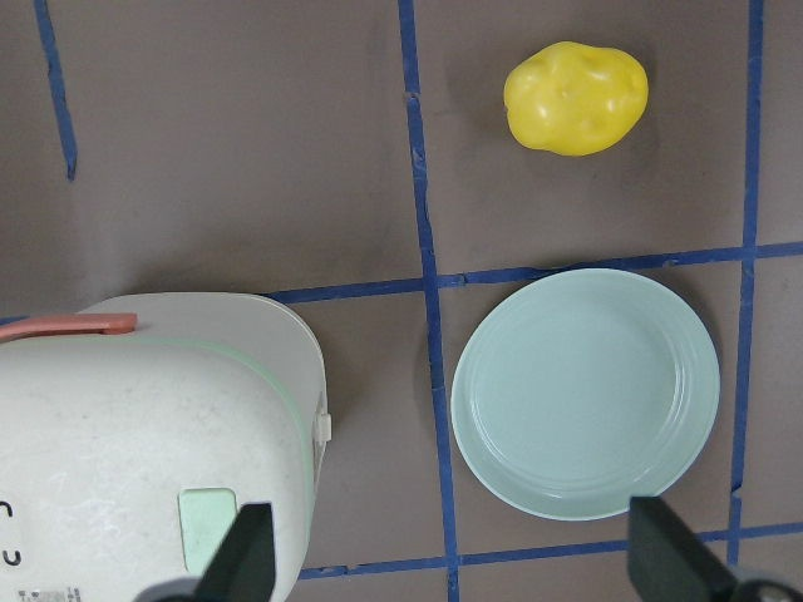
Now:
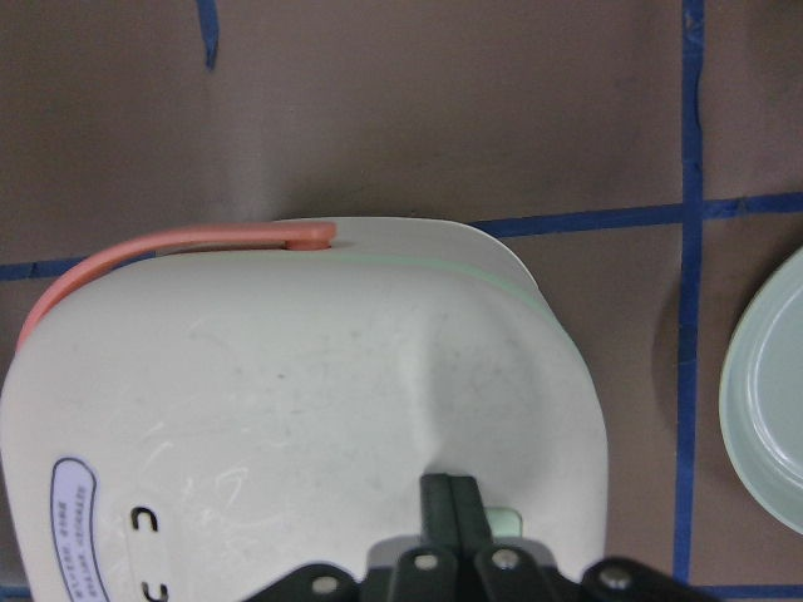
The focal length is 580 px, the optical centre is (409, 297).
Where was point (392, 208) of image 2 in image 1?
[216, 282]
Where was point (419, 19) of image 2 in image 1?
[229, 149]
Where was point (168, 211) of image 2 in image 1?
[39, 285]
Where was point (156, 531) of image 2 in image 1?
[11, 516]
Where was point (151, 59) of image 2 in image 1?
[23, 172]
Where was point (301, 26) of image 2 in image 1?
[141, 152]
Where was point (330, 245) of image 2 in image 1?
[134, 328]
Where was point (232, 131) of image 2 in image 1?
[90, 225]
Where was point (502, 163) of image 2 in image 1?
[295, 250]
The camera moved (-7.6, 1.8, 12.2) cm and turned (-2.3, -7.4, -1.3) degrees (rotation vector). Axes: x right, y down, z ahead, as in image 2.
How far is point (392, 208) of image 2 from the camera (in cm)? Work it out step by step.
Match in image 1: (216, 282)
Lens distortion: small
Without the rotation = (216, 282) rotated by (2.3, 7.4, 1.3) degrees = (297, 256)
Parallax in x = 297 − 392 = -95 px
Pixels from centre = 297 − 409 = -112 px
Depth = (focal length × move right − pixels from centre × move ahead) ÷ parallax = (580 × (-7.6) − (-112) × 12.2) ÷ (-95) = (-4408 − (-1366.4)) ÷ (-95) = -3041.6 ÷ (-95) = 32.0 cm
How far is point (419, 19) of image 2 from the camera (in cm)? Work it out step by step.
Match in image 1: (229, 149)
Lens distortion: small
Without the rotation = (229, 149) rotated by (2.3, 7.4, 1.3) degrees = (310, 126)
Parallax in x = 310 − 419 = -109 px
Pixels from centre = 310 − 409 = -99 px
Depth = (focal length × move right − pixels from centre × move ahead) ÷ parallax = (580 × (-7.6) − (-99) × 12.2) ÷ (-109) = (-4408 − (-1207.8)) ÷ (-109) = -3200.2 ÷ (-109) = 29.4 cm
